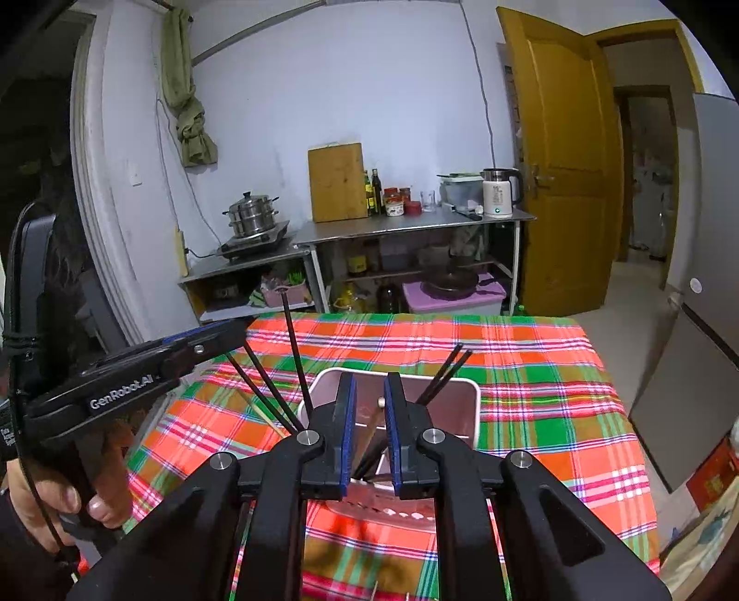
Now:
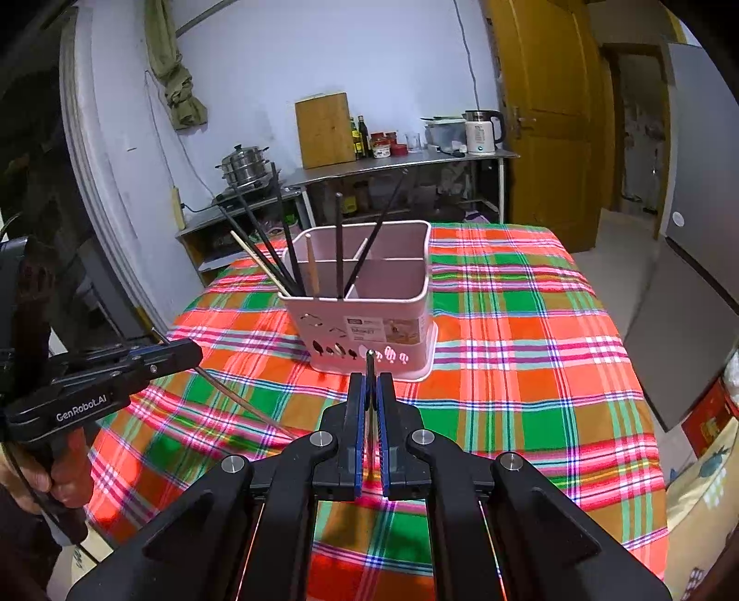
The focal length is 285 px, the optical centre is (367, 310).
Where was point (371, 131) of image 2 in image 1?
[384, 185]
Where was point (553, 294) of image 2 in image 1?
[584, 420]
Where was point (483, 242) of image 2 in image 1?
[511, 345]
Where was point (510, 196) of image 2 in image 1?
[523, 259]
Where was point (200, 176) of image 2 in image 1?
[206, 220]
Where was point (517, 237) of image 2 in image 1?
[545, 337]
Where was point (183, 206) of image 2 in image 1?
[187, 251]
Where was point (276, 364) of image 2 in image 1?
hidden
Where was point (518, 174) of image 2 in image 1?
[533, 235]
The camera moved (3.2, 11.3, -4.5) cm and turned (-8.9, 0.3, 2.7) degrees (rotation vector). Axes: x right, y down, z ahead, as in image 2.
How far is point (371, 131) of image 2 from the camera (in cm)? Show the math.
In image 1: (384, 185)
Lens distortion: too large to triangulate
Depth by eye ≈ 145.9 cm
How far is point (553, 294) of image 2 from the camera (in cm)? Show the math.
In image 1: (584, 420)
Lens distortion: too large to triangulate
Depth by eye ≈ 34.5 cm
